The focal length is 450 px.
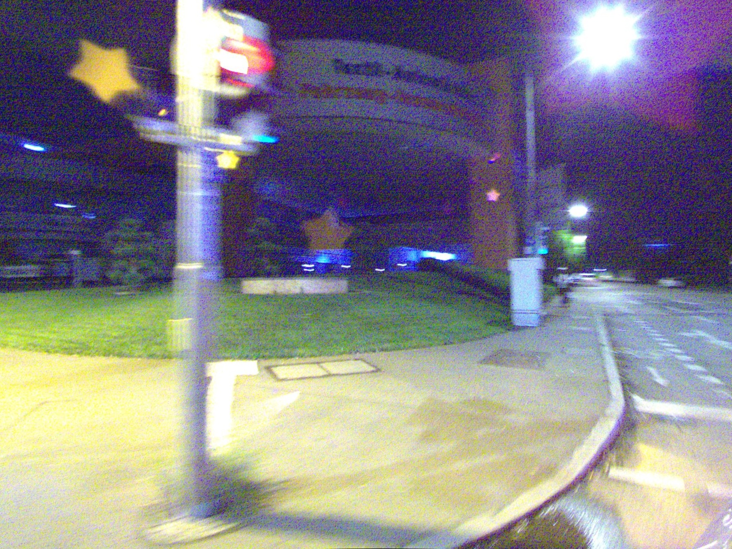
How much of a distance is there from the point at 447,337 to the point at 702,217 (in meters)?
62.6

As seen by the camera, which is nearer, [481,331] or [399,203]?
[481,331]

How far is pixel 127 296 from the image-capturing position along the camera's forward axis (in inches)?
560

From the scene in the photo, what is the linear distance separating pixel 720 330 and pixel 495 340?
7681mm

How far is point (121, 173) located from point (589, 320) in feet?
167

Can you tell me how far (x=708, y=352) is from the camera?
8.68 meters

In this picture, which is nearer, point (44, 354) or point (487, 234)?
point (44, 354)

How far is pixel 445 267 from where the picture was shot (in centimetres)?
2566

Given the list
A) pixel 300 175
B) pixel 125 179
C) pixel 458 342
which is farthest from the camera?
pixel 125 179

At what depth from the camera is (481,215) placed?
1485 inches

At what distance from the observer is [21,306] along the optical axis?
12647 mm

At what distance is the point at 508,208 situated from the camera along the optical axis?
3676 cm

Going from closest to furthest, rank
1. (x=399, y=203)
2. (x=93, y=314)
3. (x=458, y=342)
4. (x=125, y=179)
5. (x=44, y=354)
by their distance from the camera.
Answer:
(x=44, y=354), (x=458, y=342), (x=93, y=314), (x=125, y=179), (x=399, y=203)

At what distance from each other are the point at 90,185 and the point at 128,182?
3.86 metres

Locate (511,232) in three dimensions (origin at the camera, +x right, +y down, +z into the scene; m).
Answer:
(11.92, -3.32, 36.68)

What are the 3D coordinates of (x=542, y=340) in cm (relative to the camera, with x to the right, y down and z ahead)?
(373, 134, 944)

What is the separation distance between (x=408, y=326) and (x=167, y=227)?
50.9 meters

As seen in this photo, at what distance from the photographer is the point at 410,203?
199ft

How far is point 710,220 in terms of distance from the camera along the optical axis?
2140 inches

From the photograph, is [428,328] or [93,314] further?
[93,314]

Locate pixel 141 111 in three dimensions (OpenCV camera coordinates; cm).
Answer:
(-125, -87, 257)

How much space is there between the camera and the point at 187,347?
7.71m

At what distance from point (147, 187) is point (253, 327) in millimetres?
50692
